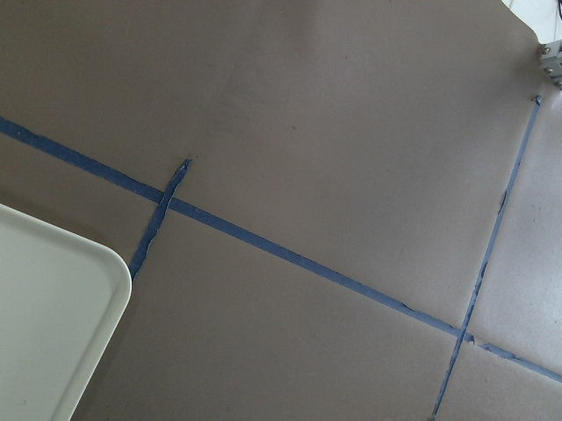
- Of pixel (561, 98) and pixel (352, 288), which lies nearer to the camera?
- Pixel (352, 288) is closer.
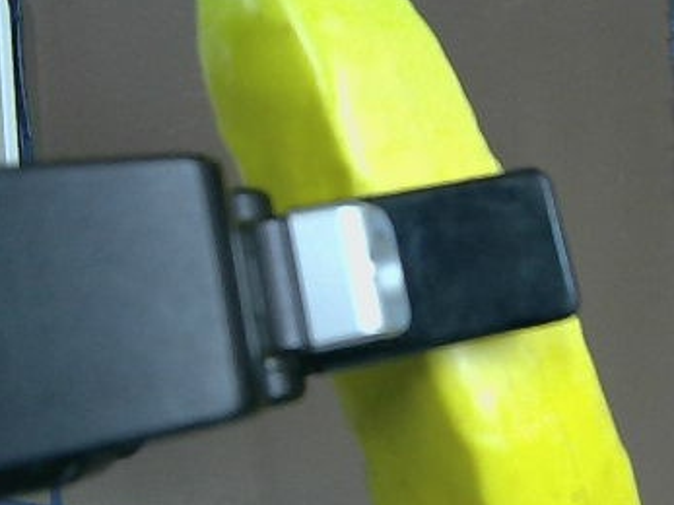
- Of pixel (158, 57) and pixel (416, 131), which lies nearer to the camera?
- Pixel (416, 131) is closer.
